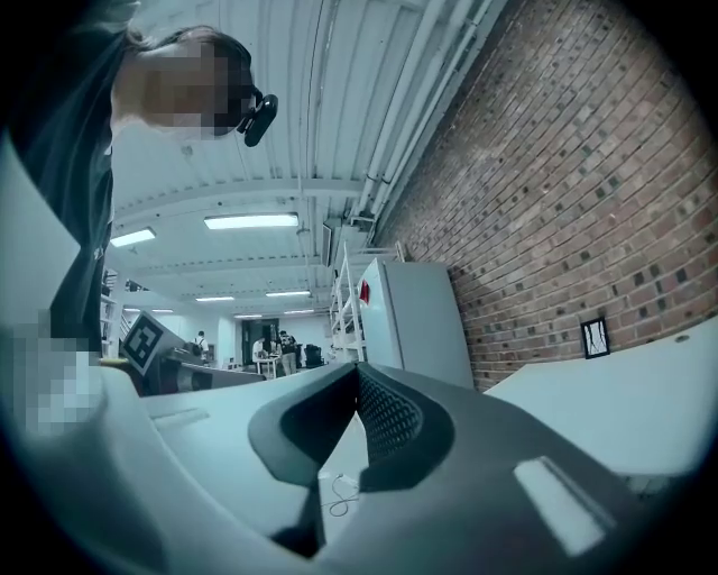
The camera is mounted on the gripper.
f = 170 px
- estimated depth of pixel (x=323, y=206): 7.7 ft
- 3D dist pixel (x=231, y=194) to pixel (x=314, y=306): 11.4 ft
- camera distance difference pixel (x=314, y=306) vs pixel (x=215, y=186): 10.0 ft
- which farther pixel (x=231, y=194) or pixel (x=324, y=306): pixel (x=324, y=306)
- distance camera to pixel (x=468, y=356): 3.1 ft
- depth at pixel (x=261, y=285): 13.7 ft
